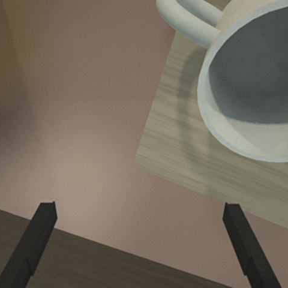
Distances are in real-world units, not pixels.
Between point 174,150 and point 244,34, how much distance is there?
121 mm

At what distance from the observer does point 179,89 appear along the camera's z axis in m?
0.223

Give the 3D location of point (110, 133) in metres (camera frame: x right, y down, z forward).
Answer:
(-0.034, -0.010, 0.272)

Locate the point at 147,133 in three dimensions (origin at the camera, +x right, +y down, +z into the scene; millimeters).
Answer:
(3, -10, 259)

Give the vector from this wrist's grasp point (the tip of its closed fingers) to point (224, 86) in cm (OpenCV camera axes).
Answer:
(5.9, -7.2, 6.8)

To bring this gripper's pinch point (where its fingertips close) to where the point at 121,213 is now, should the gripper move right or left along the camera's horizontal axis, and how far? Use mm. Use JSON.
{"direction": "left", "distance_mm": 27}

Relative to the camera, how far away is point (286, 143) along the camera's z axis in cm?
14.5

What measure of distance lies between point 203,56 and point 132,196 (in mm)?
182

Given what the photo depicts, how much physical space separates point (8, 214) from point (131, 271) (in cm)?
106.0

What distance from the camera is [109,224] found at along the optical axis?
1.192 ft

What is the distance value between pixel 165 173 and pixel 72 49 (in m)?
0.150

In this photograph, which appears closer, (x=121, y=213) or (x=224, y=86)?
(x=224, y=86)

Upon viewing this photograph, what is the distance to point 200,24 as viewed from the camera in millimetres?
123

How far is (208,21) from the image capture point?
16.6cm

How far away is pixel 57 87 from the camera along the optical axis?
258 mm

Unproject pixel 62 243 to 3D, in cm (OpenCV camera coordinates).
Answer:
(-64.5, 79.3, 212.5)

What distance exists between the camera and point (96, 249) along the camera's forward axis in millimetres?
2033

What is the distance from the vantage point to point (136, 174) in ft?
0.967

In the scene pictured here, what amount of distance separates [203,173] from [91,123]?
0.124 meters

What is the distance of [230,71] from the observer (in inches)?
7.85

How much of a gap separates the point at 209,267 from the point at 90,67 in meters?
0.297
